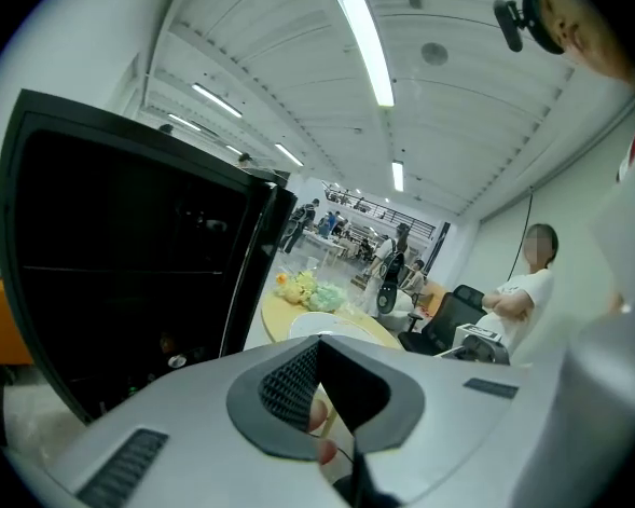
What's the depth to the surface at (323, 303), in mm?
591 millimeters

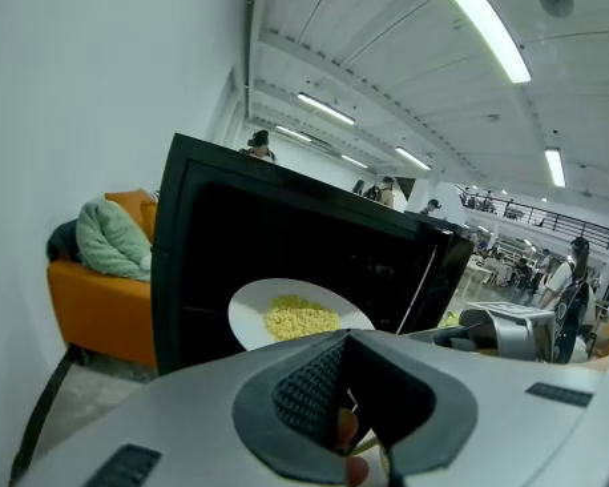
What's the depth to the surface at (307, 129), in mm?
4436 millimeters

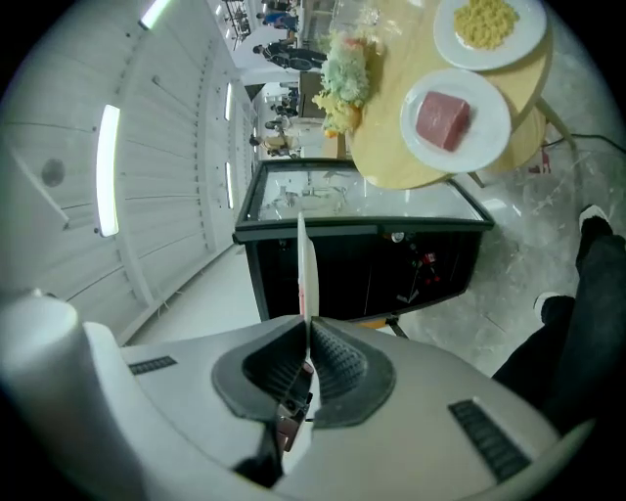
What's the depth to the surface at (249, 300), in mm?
1800 millimeters

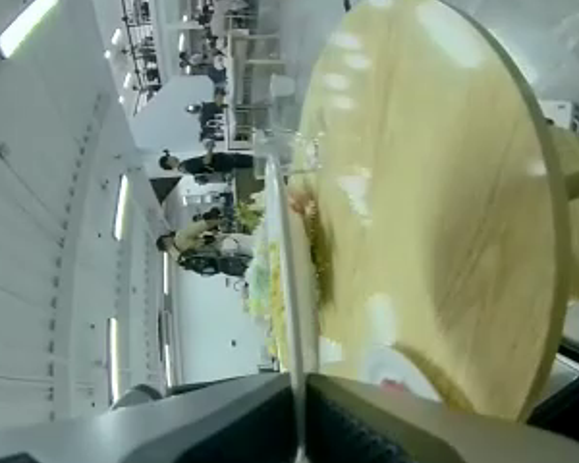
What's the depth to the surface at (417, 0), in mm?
176 millimeters

